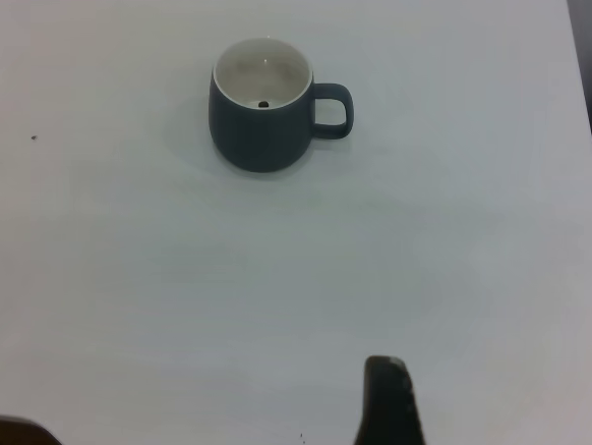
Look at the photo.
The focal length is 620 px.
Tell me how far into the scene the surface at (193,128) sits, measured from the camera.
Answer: 58.1 cm
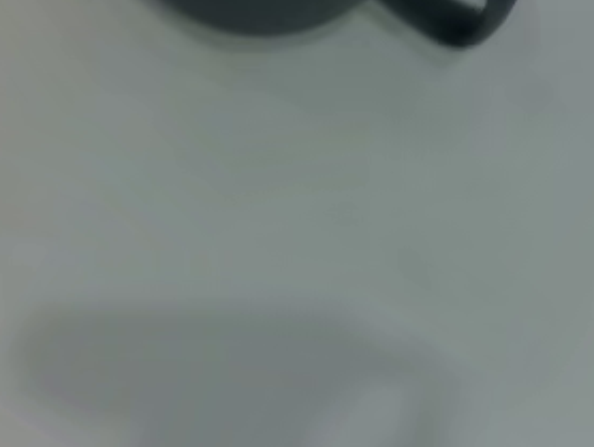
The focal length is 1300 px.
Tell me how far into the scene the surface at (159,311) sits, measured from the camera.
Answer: 38.7 cm
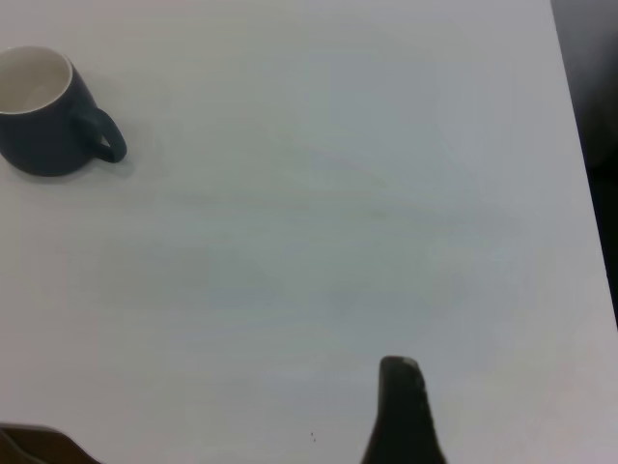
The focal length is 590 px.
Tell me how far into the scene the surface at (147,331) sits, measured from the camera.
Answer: 48.8 cm
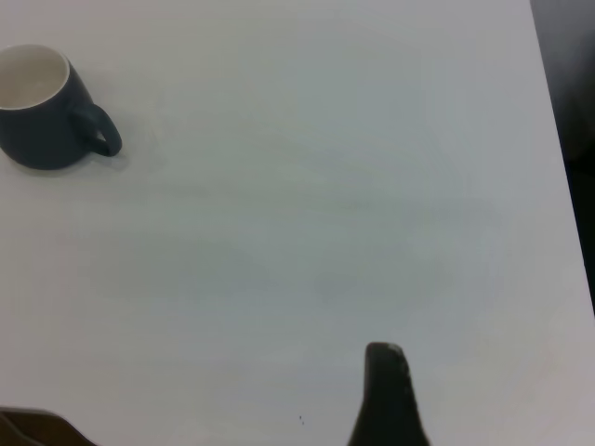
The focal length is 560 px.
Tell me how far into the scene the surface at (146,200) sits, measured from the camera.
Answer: 54.4 cm
